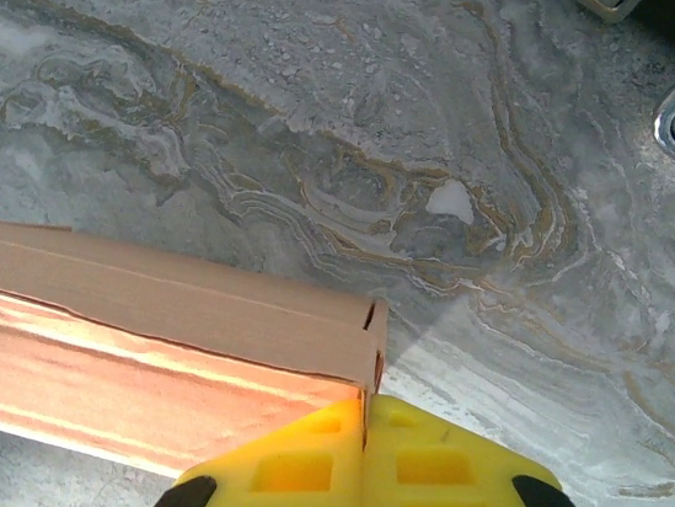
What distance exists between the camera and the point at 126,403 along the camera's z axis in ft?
0.34

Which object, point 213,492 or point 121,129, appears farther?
point 121,129

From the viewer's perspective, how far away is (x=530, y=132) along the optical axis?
8.30 inches

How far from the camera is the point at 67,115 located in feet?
0.77

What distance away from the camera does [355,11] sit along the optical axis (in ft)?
0.73

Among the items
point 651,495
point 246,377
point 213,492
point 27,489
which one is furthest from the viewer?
point 27,489

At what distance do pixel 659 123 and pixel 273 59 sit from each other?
0.566 ft

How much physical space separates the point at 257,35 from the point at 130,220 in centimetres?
10.6

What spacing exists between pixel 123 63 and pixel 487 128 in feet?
0.57

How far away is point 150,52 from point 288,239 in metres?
0.11

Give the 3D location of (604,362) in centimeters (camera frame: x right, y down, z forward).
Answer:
(11.6, 4.7, 20.3)

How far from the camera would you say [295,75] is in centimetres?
22.3

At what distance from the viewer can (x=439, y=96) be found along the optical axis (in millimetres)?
216

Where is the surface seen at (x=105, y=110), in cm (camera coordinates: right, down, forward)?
(-11.1, -6.9, 23.2)

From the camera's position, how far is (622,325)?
0.666ft

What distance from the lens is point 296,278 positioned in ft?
0.72

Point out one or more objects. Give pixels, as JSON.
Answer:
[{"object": "box", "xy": [172, 318]}]

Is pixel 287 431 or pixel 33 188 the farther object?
pixel 33 188
